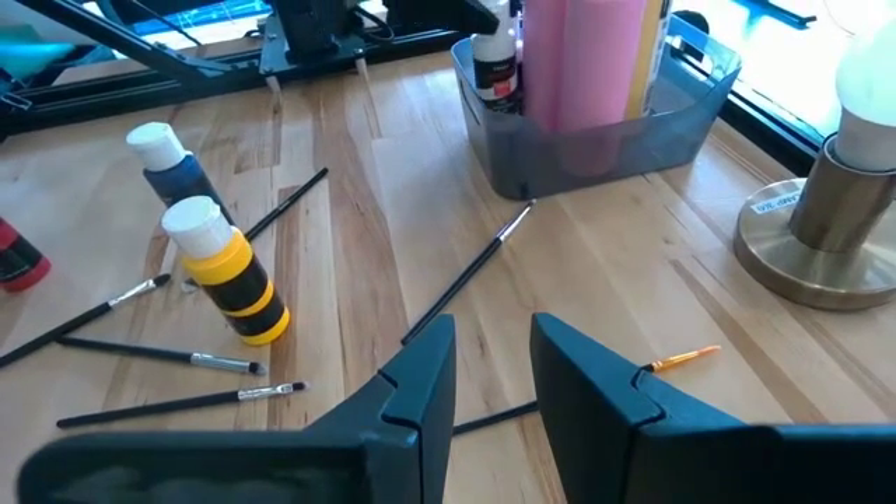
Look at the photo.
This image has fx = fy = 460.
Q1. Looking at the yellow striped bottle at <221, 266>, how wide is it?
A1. About 3 centimeters

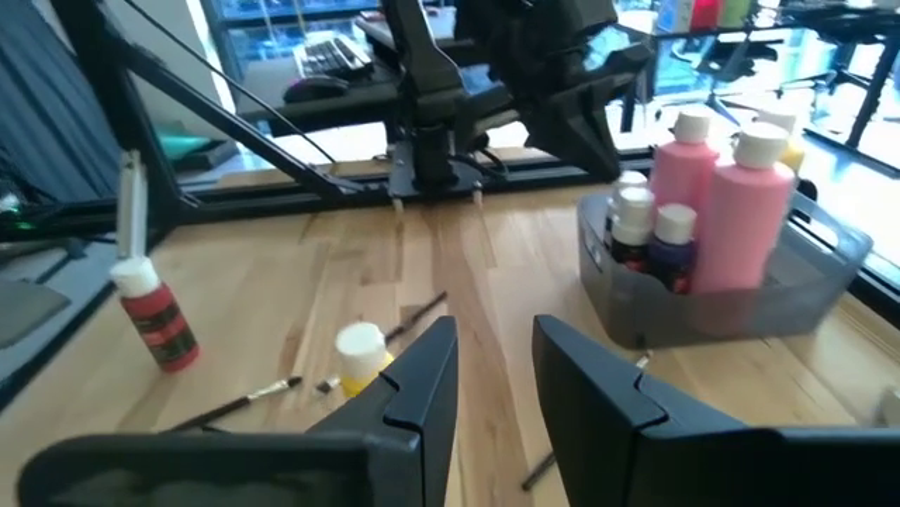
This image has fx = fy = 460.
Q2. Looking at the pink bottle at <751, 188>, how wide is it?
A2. About 6 centimeters

